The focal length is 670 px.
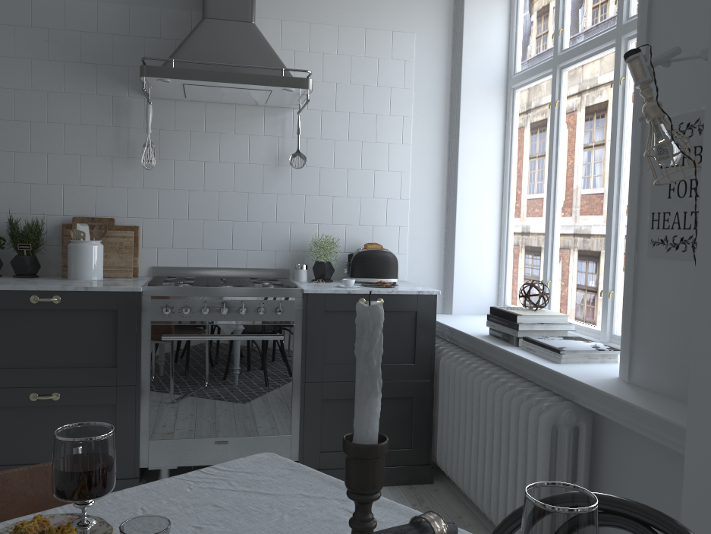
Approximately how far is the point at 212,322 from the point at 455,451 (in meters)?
1.36

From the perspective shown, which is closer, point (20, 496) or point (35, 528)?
point (35, 528)

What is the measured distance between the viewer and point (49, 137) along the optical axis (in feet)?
12.0

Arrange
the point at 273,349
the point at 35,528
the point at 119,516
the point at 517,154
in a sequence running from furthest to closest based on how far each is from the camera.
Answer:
1. the point at 517,154
2. the point at 273,349
3. the point at 119,516
4. the point at 35,528

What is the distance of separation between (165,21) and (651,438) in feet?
10.5

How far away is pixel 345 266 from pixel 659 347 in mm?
2142

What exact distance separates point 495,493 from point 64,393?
6.65ft

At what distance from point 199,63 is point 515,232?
6.72ft

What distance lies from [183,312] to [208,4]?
160 cm

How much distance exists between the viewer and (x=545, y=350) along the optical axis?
9.17 feet

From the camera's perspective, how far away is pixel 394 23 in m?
4.03

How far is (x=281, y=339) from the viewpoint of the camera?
11.1 feet

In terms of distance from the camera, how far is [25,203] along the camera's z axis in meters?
3.66

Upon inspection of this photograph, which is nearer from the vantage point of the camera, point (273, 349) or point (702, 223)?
point (702, 223)

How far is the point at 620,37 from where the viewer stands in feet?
9.81

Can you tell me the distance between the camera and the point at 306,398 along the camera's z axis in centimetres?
342

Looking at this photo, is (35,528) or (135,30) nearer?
(35,528)

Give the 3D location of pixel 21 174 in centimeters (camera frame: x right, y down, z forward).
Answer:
(-181, -50, 364)

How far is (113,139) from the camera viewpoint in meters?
3.73

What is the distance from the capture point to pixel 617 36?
3013 millimetres

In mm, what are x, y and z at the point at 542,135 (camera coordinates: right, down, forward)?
(1043, -734, 3756)

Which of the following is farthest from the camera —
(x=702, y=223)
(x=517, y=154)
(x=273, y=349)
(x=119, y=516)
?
(x=517, y=154)

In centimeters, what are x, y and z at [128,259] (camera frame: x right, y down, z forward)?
(-125, -4, 370)
